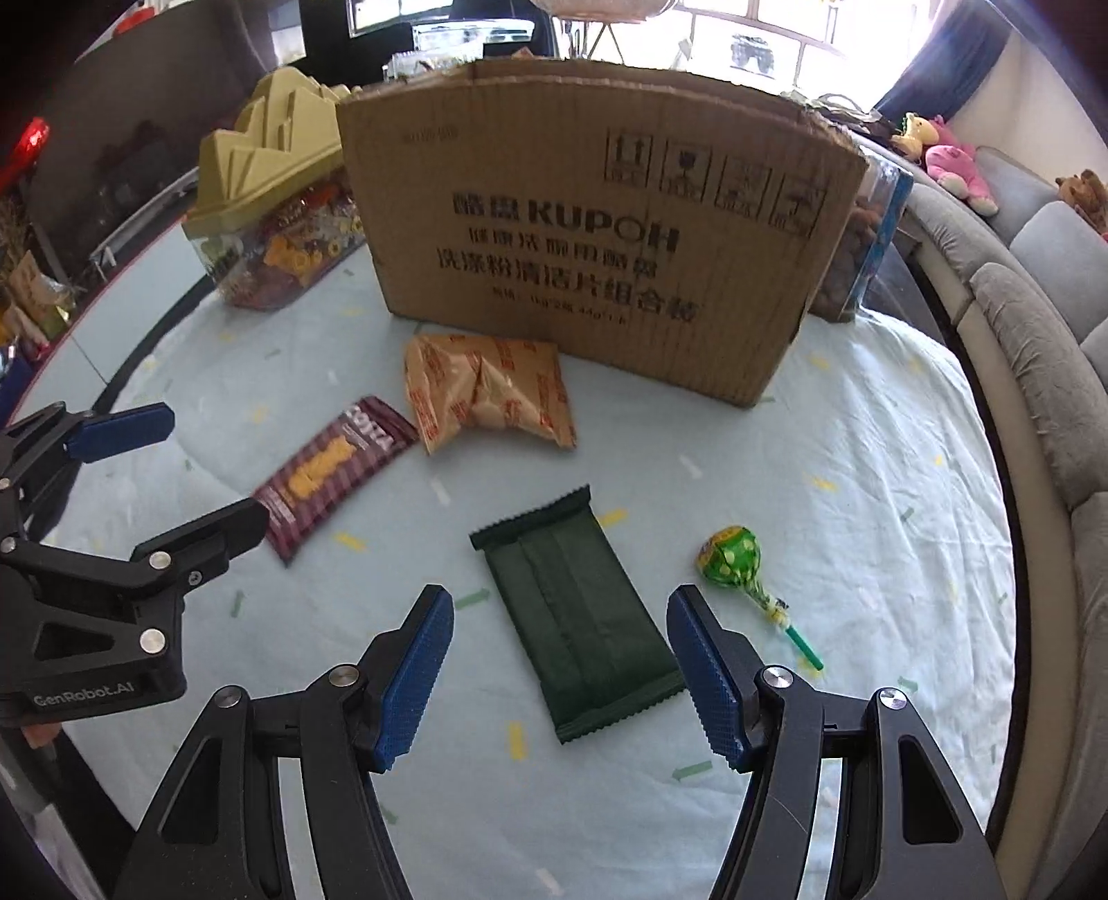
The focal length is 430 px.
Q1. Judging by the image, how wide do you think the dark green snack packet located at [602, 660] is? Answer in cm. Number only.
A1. 4.7

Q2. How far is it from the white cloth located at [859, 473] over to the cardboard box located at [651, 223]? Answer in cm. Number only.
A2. 17.0

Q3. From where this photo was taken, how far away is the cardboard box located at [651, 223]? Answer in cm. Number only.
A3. 14.3

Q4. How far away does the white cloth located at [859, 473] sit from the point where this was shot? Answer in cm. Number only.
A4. 19.5

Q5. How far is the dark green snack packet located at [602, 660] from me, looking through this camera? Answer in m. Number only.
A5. 0.143

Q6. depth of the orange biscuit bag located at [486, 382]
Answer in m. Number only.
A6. 0.177

